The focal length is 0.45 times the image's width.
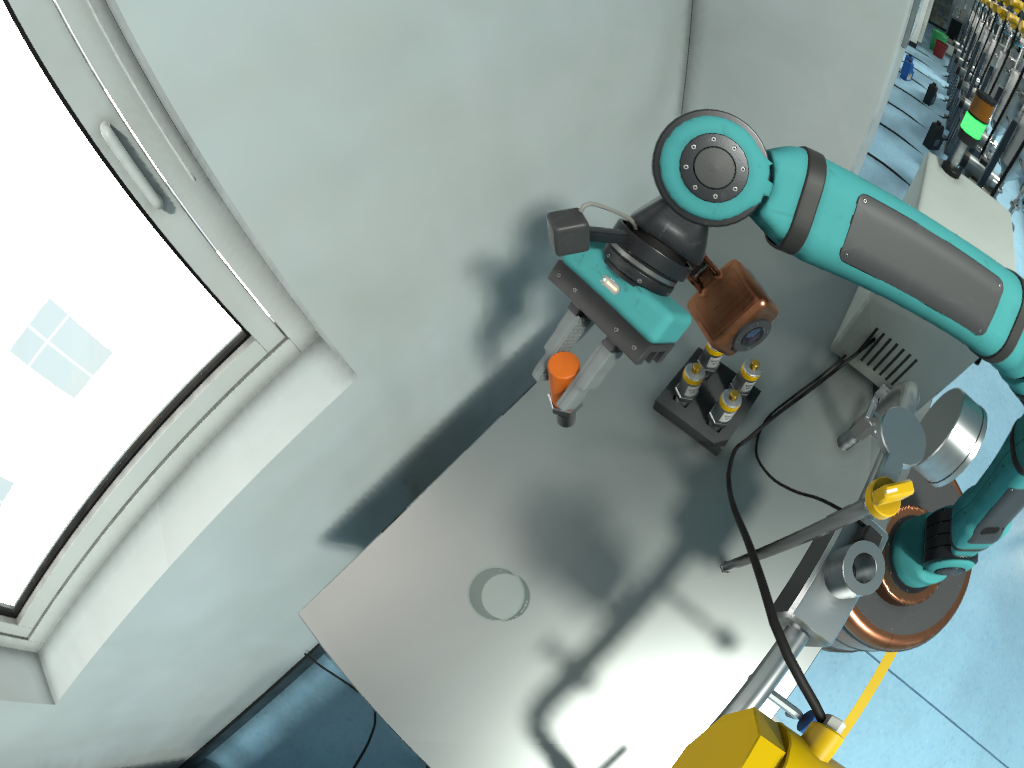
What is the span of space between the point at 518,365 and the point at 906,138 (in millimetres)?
3959

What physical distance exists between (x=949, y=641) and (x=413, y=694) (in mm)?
1901

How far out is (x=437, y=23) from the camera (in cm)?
41.0

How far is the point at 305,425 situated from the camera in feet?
2.200

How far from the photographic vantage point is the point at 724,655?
1.573 feet

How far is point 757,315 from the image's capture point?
34.3cm

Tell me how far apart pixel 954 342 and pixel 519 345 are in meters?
0.865

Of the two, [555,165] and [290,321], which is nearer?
[290,321]

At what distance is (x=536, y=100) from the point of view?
1.984 ft

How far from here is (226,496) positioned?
0.625m

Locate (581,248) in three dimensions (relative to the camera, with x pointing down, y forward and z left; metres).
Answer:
(-0.090, 0.293, -0.046)

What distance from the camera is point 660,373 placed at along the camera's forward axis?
68.8 cm

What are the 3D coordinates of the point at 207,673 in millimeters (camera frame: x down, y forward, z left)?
(732, 819, 770)

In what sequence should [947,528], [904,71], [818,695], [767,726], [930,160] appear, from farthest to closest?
[904,71], [818,695], [947,528], [930,160], [767,726]

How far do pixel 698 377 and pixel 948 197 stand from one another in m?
0.525

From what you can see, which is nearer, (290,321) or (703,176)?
(703,176)

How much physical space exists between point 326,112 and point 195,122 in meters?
0.143

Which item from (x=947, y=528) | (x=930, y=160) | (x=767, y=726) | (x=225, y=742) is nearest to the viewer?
(x=767, y=726)

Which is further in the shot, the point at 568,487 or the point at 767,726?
the point at 568,487

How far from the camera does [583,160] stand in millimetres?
787

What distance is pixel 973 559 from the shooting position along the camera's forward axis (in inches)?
22.00

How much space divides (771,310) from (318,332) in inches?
26.21

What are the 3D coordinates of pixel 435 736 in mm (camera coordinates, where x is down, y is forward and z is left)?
(459, 470, 100)
